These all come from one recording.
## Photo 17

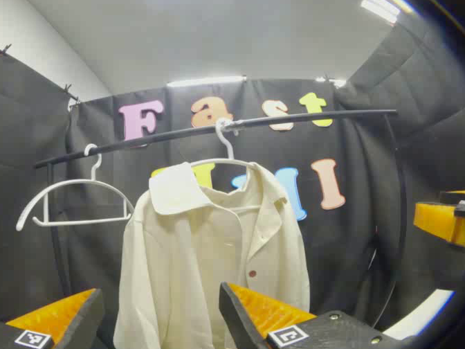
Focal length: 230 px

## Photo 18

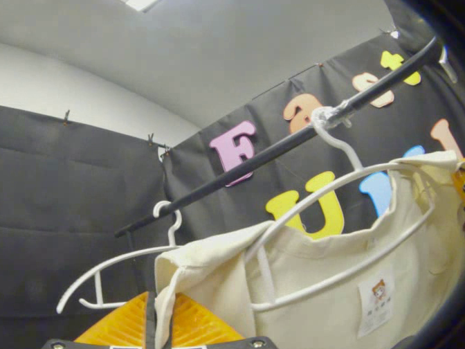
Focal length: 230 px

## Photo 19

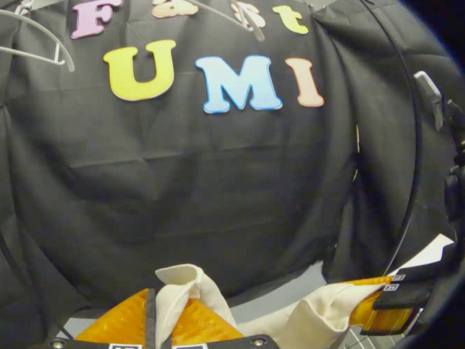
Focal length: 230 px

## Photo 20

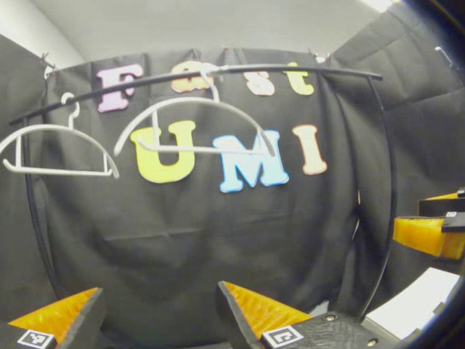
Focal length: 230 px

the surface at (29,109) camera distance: 77.7 cm
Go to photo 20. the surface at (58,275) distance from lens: 78.4 cm
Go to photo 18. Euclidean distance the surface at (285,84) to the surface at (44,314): 163.7 cm
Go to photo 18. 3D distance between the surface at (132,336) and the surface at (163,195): 125.3 cm
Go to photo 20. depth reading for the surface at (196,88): 113.8 cm
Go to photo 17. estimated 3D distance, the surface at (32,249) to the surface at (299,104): 163.6 cm
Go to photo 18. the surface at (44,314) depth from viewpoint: 39.6 cm
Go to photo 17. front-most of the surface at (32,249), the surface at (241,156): The surface at (32,249)
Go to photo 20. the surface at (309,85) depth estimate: 116.1 cm
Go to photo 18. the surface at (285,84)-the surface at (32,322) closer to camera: The surface at (32,322)
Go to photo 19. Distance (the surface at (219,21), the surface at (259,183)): 85.0 cm
